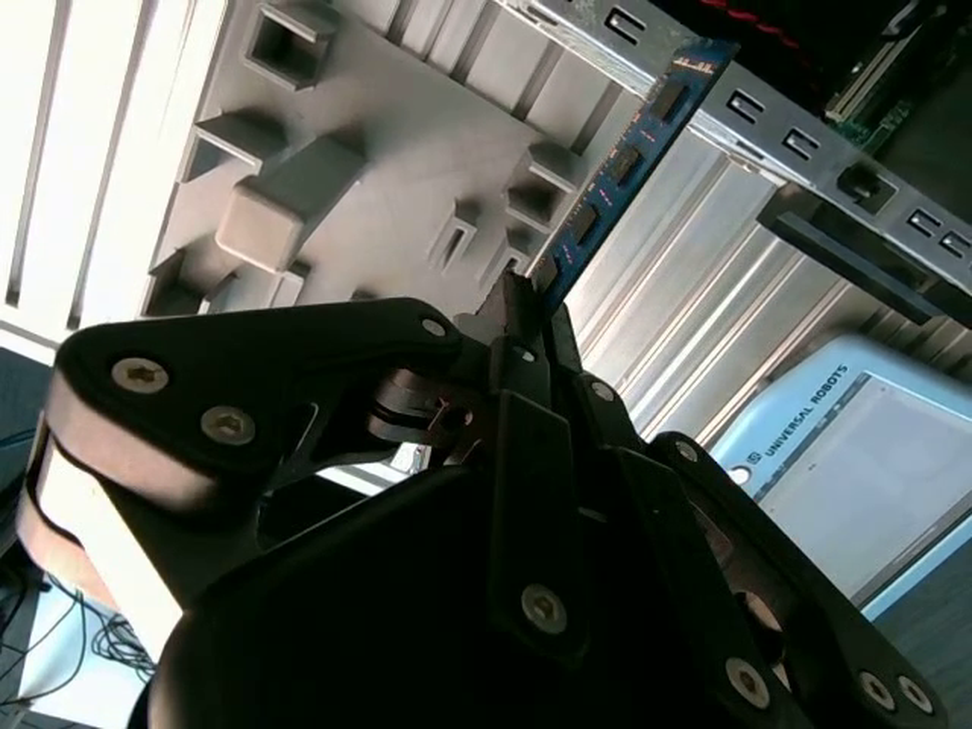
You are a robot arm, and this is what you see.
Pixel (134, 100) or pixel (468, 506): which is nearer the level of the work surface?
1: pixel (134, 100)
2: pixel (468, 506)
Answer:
1
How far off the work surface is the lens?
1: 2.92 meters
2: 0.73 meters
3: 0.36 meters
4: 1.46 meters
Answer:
3
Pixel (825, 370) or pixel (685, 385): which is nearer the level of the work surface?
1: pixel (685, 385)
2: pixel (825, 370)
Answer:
1
